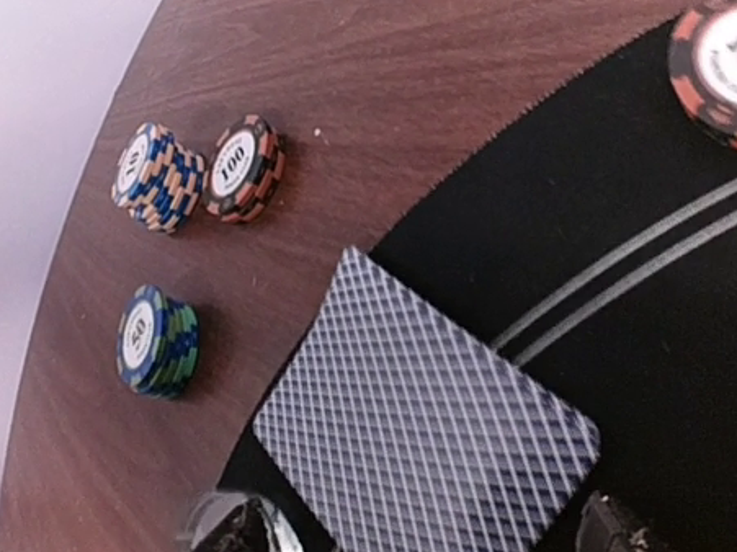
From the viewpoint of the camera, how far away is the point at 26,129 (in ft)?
1.29

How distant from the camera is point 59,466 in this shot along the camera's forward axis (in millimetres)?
281

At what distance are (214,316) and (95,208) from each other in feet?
0.61

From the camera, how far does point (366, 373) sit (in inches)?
5.52

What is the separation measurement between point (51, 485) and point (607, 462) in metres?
0.32

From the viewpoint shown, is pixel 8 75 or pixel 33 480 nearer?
pixel 33 480

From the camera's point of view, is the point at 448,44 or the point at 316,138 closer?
the point at 448,44

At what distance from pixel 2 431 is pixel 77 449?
24.5 cm

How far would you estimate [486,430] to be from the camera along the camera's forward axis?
0.11 m

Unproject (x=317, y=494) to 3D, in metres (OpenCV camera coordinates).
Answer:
(-0.014, 0.057, 0.139)

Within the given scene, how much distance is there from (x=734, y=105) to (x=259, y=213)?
0.515 ft

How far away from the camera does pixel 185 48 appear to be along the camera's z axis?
0.30m

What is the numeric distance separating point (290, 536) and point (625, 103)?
141 millimetres

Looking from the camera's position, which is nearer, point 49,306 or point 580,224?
point 580,224

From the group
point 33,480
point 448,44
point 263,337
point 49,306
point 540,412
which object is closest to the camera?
point 540,412

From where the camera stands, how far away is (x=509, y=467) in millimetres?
108

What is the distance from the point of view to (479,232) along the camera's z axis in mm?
130

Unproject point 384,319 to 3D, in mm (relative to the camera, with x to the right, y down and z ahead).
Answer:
(4, 11, 138)

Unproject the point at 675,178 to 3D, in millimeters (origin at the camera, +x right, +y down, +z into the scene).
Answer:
(63, -19, 100)

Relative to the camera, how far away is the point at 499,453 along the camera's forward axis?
11.0 cm

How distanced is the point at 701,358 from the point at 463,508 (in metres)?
0.06

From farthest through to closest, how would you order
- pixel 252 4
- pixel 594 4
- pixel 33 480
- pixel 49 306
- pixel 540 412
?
pixel 49 306 → pixel 33 480 → pixel 252 4 → pixel 594 4 → pixel 540 412

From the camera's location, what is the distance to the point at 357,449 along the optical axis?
13.6 cm
